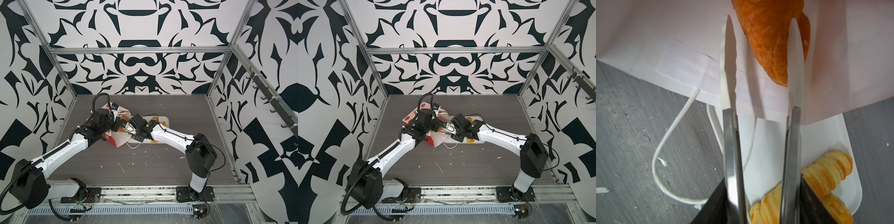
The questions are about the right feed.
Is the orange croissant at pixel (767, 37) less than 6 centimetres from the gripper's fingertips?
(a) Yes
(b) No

(b) No

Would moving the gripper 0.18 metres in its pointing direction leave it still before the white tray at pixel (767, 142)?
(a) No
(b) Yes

(a) No

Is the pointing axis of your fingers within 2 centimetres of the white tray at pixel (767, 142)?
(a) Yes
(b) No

(b) No

